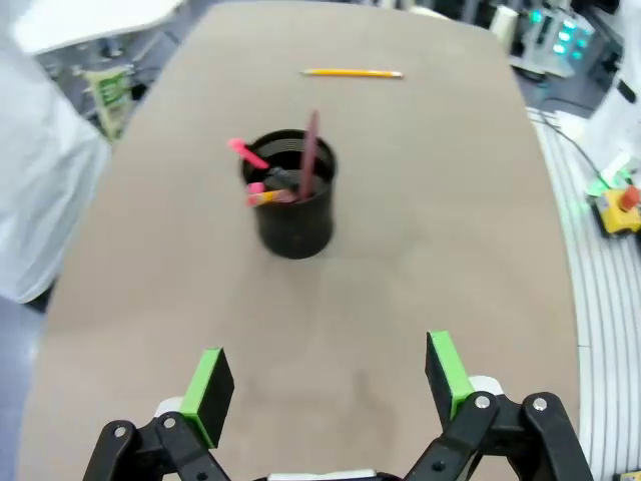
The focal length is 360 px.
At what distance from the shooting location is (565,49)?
191.4 centimetres

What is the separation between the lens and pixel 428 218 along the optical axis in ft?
1.289

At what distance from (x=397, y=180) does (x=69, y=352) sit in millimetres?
423

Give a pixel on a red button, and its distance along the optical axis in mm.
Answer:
(632, 194), 463 mm

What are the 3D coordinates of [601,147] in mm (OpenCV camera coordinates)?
(557, -205, 555)

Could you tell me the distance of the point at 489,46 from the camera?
1.887 ft

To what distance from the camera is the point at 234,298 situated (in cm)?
35.1

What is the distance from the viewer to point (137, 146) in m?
0.442

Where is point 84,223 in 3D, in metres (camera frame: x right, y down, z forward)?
(-0.299, -0.033, 0.388)

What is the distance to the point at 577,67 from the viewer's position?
212.2 cm

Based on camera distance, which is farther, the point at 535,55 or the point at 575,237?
the point at 535,55

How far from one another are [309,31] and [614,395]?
2.642 feet

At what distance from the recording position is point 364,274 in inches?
14.31

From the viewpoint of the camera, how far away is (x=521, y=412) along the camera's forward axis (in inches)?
3.53

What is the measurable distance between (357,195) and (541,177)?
262 millimetres

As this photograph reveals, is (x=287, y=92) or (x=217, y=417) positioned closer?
(x=217, y=417)

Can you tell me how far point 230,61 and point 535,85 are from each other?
7.202ft

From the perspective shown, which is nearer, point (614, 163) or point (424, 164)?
point (424, 164)
